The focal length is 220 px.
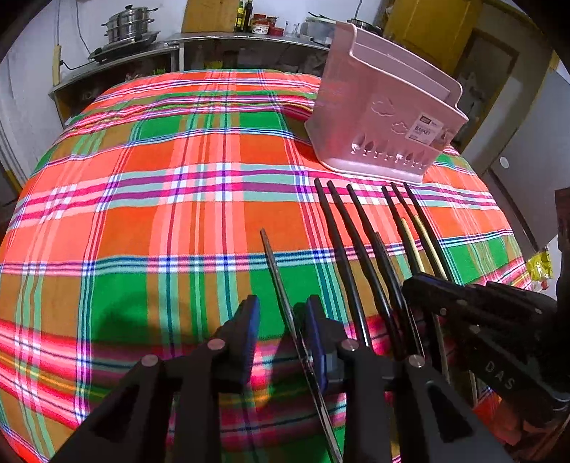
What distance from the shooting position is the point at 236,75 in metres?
0.35

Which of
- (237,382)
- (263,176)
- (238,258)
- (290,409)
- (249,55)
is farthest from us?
(249,55)

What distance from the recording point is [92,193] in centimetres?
13.6

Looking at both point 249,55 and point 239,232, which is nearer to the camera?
point 239,232

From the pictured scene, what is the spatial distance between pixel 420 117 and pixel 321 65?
1480mm

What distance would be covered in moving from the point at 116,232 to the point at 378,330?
0.19m

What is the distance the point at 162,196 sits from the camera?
0.15 meters

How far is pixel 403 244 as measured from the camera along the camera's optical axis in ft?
0.56

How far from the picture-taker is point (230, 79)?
337 millimetres

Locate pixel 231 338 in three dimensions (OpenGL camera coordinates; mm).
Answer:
(-20, -41, -77)

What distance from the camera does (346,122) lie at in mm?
170

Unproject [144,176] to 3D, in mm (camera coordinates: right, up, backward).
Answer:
(-116, 48, -155)

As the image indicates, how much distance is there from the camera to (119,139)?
0.582 ft

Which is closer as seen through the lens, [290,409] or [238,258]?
[290,409]

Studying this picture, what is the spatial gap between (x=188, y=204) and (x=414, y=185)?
0.778 feet

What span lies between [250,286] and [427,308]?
117 millimetres

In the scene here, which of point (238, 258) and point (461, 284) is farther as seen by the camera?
point (461, 284)

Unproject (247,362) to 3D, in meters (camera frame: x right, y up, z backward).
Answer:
(-0.013, -0.046, -0.068)

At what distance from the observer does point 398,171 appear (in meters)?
0.22

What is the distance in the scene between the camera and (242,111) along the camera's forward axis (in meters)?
0.23

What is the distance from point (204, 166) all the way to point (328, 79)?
5.77 inches

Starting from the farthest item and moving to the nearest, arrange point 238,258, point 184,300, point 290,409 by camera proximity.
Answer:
point 238,258 > point 184,300 > point 290,409

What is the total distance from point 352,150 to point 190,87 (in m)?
0.29
